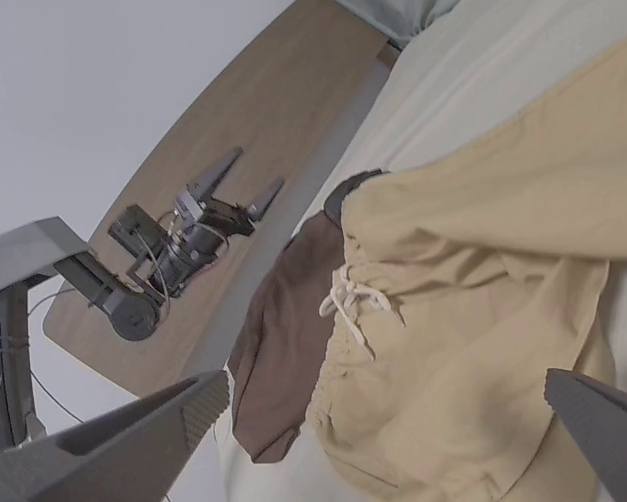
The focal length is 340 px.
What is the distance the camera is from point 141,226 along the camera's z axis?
1.381 ft

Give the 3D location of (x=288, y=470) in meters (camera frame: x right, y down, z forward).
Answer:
(-0.037, 0.252, 0.363)

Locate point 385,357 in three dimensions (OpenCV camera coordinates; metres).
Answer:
(0.065, 0.102, 0.311)

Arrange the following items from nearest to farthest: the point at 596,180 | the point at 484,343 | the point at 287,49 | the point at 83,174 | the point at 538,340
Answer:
the point at 596,180 < the point at 538,340 < the point at 484,343 < the point at 83,174 < the point at 287,49

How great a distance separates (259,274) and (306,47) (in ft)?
2.65

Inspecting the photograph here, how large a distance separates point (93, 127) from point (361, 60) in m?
0.95

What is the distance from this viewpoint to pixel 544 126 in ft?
0.81

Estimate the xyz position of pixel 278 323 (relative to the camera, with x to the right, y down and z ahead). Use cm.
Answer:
(-5.2, 10.3, 49.3)

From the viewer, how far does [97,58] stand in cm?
94.9

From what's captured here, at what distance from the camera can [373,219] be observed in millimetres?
310

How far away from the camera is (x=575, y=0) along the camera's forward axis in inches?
10.81

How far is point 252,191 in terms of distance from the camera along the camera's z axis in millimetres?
988

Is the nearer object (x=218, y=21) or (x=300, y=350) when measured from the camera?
(x=300, y=350)

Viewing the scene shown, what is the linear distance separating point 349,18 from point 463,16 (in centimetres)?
57.3

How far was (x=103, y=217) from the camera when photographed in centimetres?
90.9

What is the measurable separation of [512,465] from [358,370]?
19.9cm

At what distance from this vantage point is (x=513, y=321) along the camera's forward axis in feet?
0.50

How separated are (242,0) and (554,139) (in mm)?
1354

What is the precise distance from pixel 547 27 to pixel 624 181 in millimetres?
372

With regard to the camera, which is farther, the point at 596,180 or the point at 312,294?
the point at 312,294

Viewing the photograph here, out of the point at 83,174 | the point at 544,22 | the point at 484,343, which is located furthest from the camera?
the point at 83,174

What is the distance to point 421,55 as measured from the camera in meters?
0.87

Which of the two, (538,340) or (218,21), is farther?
(218,21)
